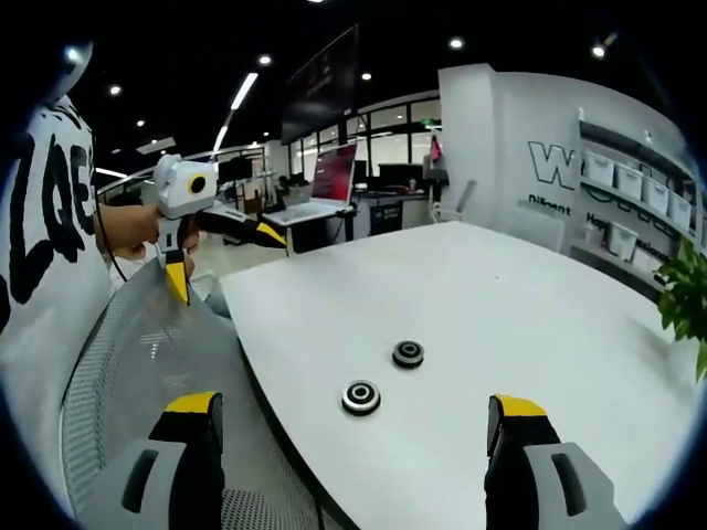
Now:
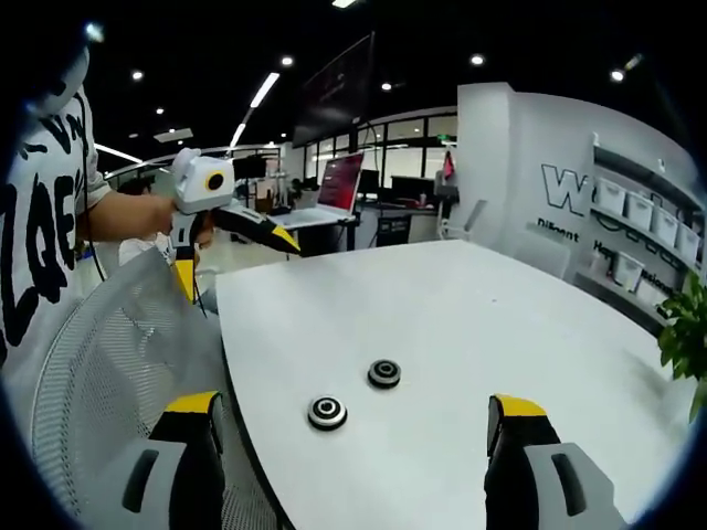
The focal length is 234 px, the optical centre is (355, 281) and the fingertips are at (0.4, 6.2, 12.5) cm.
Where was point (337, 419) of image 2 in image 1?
[372, 403]
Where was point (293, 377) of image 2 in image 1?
[319, 367]
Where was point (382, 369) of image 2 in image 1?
[406, 349]
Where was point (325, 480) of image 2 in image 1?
[369, 465]
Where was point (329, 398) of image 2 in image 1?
[362, 383]
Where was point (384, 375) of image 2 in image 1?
[409, 356]
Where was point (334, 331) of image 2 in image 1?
[350, 319]
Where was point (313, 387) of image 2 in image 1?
[342, 373]
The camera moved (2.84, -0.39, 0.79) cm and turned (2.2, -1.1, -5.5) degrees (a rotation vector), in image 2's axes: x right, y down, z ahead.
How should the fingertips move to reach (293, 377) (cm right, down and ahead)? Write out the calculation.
Match in image 1: (319, 367)
Lens distortion: too large to triangulate
Depth by eye ≈ 28.9 cm
Right of the camera ≈ -8.4 cm
Down from the camera ≈ 12.8 cm
From the fingertips = (right, down, depth) − fingertips = (-8.4, 12.8, 28.9) − (0.4, 6.2, 12.5) = (-8.8, 6.6, 16.4) cm
Would the fingertips close on that exact spot? no
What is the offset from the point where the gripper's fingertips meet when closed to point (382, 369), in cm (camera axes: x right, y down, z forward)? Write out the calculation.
Match in image 1: (406, 349)
Lens distortion: small
Corrected for the turn = (406, 349) rotated by (-2.2, 1.1, 5.5) degrees = (404, 364)
Shift in x = 404 − 382 = 22 px
Pixels from centre = 404 − 355 = 49 px
Depth = (focal length × move right − pixels from centre × move ahead) ÷ shift = (234 × 2.84 − 49 × 0.79) ÷ 22 = (664.56 − 38.71) ÷ 22 = 625.85 ÷ 22 = 28.4 cm
Right of the camera ≈ 3.5 cm
Down from the camera ≈ 11.2 cm
From the fingertips = (right, down, depth) − fingertips = (3.5, 11.2, 28.4) − (0.4, 6.2, 12.5) = (3.1, 5.0, 15.9) cm
Would the fingertips close on that exact spot? no
